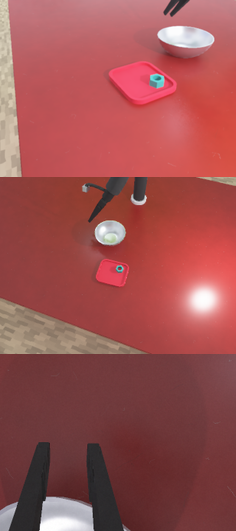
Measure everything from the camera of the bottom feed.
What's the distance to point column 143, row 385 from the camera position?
~21.5 centimetres.

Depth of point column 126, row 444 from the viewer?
~22.2 centimetres.

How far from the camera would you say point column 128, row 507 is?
~22.8 centimetres.

